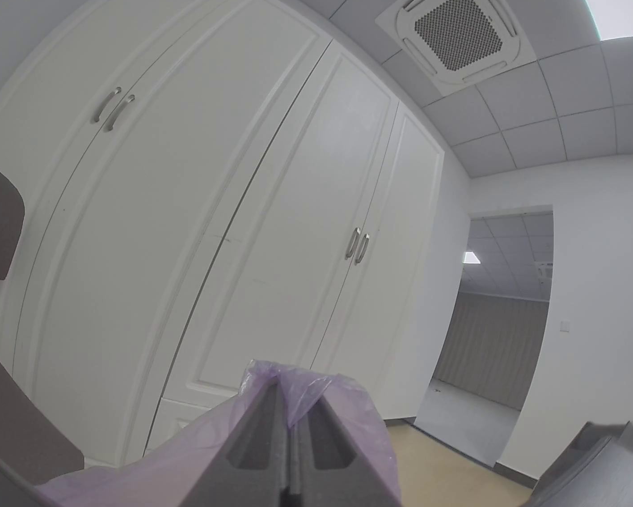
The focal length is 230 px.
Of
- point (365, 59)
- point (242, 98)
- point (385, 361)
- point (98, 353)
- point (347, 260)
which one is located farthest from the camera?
point (365, 59)

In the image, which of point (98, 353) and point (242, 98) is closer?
point (98, 353)

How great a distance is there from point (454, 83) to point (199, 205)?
226.0cm

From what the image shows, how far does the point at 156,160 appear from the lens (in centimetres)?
44.3

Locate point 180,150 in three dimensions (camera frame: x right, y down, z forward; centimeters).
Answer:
(-32.1, -25.4, 47.3)

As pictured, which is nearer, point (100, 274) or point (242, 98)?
point (100, 274)

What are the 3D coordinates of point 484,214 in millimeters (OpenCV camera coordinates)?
(1942, -450, 2369)

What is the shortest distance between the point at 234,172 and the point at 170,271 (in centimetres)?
29.3

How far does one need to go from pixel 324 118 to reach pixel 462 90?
6.135 ft

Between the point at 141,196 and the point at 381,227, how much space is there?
75.0 centimetres

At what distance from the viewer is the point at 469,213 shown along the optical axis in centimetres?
249.1

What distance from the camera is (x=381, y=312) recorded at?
84.4 centimetres

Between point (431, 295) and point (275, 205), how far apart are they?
1883 mm

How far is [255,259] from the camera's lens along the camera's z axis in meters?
0.58

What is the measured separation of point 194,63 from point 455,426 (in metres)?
3.77

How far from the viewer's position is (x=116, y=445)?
354mm

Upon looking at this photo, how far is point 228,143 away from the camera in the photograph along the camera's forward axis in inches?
21.19

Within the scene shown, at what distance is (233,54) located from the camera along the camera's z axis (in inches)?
20.99

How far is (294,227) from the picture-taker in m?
0.64

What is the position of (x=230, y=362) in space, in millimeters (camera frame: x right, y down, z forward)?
(-221, 286, 543)

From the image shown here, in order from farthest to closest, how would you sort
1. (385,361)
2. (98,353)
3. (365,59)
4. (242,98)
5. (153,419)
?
(365,59) → (385,361) → (242,98) → (153,419) → (98,353)

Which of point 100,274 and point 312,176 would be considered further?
point 312,176

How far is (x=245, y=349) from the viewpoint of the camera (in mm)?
567
